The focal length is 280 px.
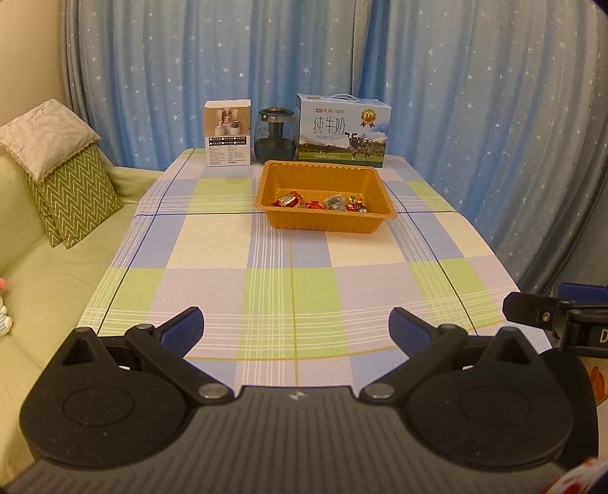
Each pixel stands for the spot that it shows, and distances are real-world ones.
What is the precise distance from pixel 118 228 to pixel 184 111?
58.9 cm

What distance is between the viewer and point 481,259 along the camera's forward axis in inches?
20.51

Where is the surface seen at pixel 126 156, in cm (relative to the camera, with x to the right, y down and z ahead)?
(-92.8, -45.9, 130.3)

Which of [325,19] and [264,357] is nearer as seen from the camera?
[264,357]

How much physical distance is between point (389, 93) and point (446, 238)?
22.84 inches

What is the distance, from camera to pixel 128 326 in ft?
1.171

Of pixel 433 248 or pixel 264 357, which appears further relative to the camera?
pixel 433 248

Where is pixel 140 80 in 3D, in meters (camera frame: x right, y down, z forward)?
(-0.742, -0.756, 1.039)

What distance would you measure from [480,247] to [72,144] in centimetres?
151.5

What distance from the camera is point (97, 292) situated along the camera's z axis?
0.397m

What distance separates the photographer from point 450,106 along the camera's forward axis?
857 mm

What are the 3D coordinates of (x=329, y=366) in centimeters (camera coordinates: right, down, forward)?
(4.2, 16.3, 33.9)

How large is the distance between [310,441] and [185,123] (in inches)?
51.42

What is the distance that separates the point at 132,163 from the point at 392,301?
4.756ft

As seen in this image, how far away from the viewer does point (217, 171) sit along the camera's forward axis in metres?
0.782

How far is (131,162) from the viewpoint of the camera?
130.6cm

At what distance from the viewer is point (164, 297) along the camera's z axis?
41.2cm

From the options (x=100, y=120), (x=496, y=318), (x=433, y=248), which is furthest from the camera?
(x=100, y=120)

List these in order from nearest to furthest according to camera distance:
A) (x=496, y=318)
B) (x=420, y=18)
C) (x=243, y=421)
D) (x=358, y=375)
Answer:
(x=243, y=421), (x=358, y=375), (x=496, y=318), (x=420, y=18)

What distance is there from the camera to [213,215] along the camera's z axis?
0.599 m

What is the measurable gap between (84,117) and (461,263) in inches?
69.48

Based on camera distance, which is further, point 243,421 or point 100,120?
point 100,120

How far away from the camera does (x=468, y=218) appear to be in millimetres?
1145
